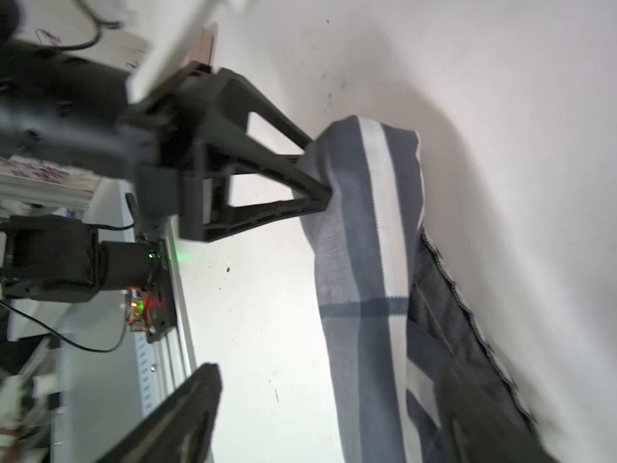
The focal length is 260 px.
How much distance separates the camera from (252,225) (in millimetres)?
158

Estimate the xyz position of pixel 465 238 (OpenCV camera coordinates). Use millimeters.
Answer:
(99, 4, 159)

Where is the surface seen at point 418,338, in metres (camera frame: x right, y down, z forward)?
(0.066, 0.060, 0.154)

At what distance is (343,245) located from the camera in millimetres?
146

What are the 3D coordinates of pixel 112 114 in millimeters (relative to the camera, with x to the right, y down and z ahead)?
(-98, -55, 134)

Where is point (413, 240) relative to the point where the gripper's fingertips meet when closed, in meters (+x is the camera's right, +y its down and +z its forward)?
(0.051, -0.046, 0.040)

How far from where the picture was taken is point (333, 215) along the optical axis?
0.497 ft

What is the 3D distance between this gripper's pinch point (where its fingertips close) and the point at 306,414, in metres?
0.15

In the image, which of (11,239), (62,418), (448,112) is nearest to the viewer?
(448,112)

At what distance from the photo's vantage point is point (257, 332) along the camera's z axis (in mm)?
261

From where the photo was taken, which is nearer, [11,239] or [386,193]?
[386,193]

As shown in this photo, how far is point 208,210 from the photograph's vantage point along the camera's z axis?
139 millimetres

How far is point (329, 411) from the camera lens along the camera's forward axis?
204 mm

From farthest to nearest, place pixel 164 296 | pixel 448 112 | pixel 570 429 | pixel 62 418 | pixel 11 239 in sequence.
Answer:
1. pixel 62 418
2. pixel 164 296
3. pixel 11 239
4. pixel 448 112
5. pixel 570 429

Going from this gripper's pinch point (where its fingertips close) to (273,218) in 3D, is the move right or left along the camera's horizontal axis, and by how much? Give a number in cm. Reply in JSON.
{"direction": "left", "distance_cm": 2.5}

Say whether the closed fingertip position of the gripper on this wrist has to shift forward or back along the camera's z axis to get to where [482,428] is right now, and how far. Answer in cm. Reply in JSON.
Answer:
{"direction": "back", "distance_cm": 2.7}

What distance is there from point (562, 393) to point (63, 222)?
0.46 m

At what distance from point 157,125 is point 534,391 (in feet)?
0.73

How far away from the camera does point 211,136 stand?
0.12m

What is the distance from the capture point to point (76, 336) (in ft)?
1.99

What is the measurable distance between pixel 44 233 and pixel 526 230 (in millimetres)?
437

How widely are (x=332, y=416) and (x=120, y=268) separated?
1.053 feet

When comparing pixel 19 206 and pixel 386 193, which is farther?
pixel 19 206

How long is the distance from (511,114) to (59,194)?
873 mm

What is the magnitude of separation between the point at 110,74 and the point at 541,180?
0.24 m

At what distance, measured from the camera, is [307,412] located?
0.22 meters

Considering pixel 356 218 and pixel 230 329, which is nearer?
pixel 356 218
